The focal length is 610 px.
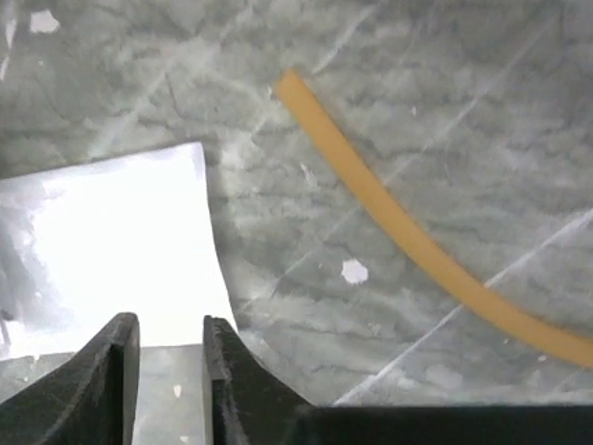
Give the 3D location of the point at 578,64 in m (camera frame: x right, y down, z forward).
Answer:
(0.065, -0.037, 0.157)

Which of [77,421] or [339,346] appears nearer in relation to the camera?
[77,421]

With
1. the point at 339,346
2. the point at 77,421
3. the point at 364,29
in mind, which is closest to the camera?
the point at 77,421

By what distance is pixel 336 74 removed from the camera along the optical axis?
0.530 feet

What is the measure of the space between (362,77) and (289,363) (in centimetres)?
8.4

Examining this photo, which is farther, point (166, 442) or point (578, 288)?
point (166, 442)

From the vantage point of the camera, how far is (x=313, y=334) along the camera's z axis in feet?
0.59

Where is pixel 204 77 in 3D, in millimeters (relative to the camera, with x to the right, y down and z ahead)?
(-25, -39, 164)

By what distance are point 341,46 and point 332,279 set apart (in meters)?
0.06

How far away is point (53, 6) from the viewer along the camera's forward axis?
0.16 metres

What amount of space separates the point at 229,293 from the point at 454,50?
0.09m

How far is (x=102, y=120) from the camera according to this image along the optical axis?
169mm

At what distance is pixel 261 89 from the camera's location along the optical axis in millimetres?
164

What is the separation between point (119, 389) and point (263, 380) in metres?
0.03

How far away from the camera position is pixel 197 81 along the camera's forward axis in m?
0.17

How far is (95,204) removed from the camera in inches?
6.76

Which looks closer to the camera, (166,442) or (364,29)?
(364,29)

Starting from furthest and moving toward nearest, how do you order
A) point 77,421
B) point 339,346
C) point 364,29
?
1. point 339,346
2. point 364,29
3. point 77,421

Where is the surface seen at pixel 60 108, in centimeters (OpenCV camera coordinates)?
(-6.9, -3.4, 17.0)

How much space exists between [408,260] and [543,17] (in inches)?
2.61

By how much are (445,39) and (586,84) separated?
34 millimetres

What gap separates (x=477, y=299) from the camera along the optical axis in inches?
6.70

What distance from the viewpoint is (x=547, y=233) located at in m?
0.17
